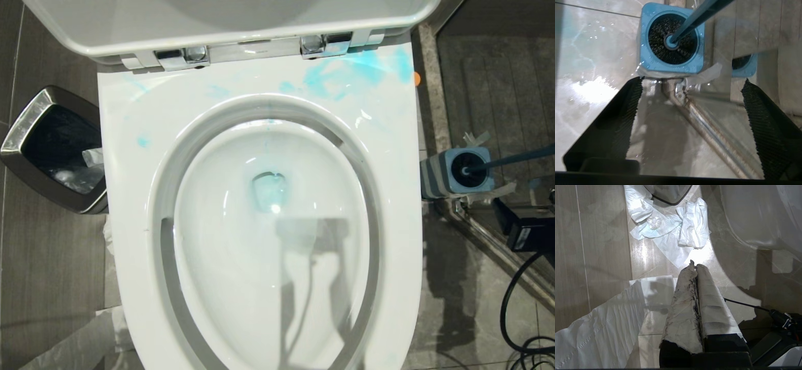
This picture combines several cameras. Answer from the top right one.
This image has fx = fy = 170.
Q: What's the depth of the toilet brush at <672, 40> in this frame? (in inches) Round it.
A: 10
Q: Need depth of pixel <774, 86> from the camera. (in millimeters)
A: 519
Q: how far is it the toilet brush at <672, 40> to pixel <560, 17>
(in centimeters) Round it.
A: 30
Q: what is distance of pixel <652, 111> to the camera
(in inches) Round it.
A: 17
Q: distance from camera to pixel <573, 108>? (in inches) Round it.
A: 15
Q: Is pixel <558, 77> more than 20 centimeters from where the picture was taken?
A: yes
